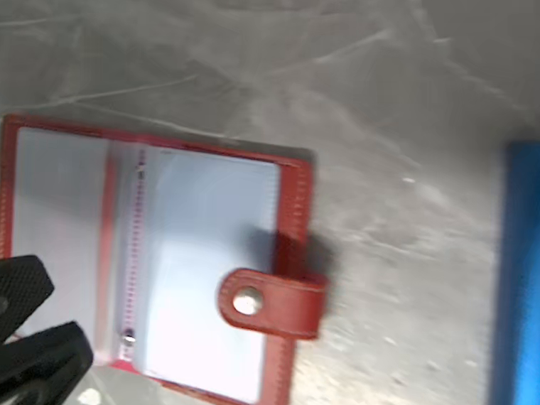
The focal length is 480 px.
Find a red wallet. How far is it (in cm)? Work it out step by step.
Pixel: (165, 229)
Edge pixels: (139, 373), (175, 139)
Size in the image = sqrt((175 - 139)**2 + (373 - 139)**2) = 237 px
True size ~ 10.2 cm
Distance = focal length * true size / size in the image = 480 * 10.2 / 237 = 20.7 cm
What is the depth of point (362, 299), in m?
0.187
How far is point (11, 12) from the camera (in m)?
0.234
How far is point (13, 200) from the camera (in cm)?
24.0
